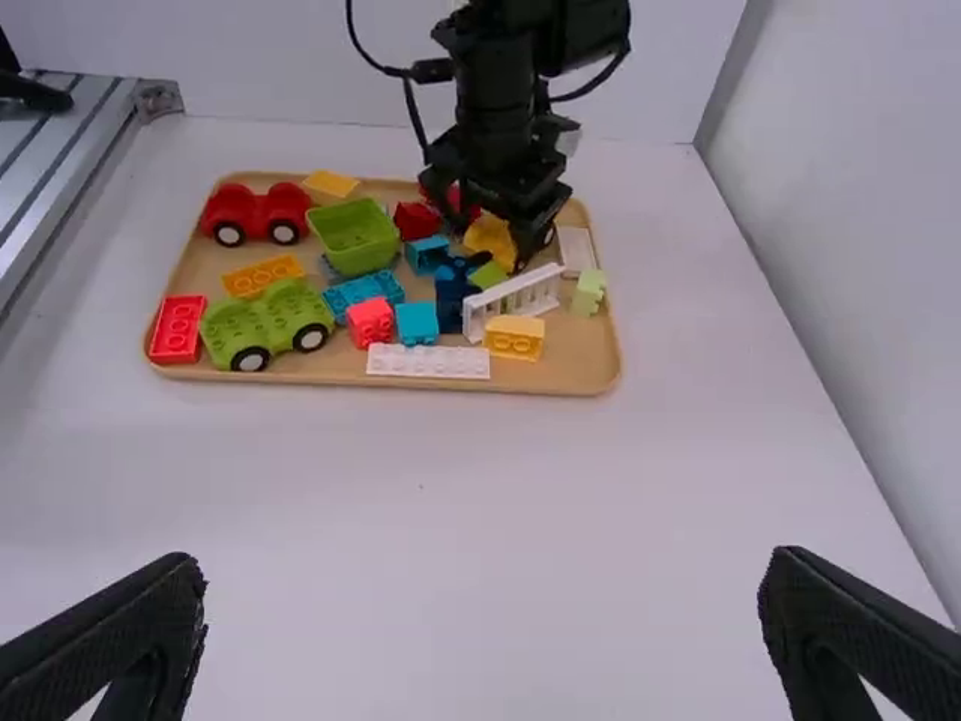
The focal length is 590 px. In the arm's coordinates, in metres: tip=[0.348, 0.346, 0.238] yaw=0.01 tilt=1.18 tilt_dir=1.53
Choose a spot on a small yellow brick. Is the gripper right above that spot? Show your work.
Small yellow brick: at (514, 338)
Going straight down, the gripper lands: below the picture
Error right in the picture ~ 0.052 m
Error up in the picture ~ 0.296 m
Picture right, in the arm's axes = (cos(yaw), sin(yaw)) = (cos(0.01), sin(0.01)) = (1.000, 0.010)
Picture up, in the arm's axes = (-sin(yaw), cos(yaw)) = (-0.010, 1.000)
Move = error right * picture right + error up * picture up = 0.052 * (1.000, 0.010) + 0.296 * (-0.010, 1.000) = (0.049, 0.297) m
Target = tip + move = (0.348, 0.346) + (0.049, 0.297) = (0.397, 0.643) m
Distance to move = sqrt(0.049**2 + 0.297**2) = 0.301 m
Lined up (within 0.02 m)? 0.301 >= 0.02, so no
